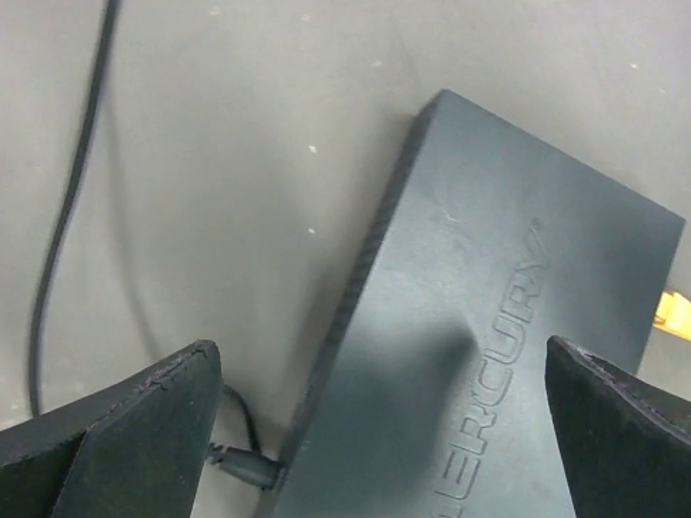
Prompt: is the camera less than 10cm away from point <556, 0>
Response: Nope.

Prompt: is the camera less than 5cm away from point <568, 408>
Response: Nope.

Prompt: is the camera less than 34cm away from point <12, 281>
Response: Yep.

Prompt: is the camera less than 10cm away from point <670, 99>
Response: Nope.

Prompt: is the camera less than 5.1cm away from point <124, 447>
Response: Nope.

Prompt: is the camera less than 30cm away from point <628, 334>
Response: Yep.

